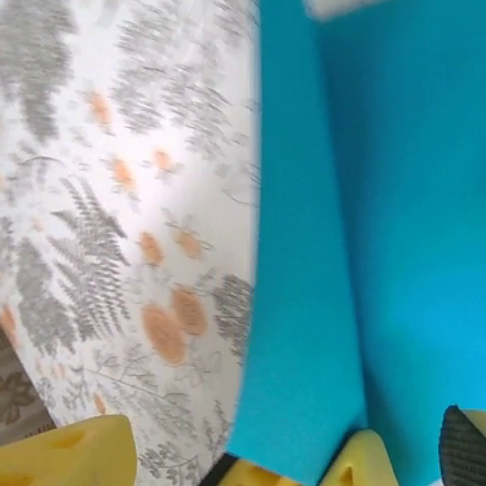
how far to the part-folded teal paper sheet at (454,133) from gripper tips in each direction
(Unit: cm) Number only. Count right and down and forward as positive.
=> 4.5, -4.1, 6.5
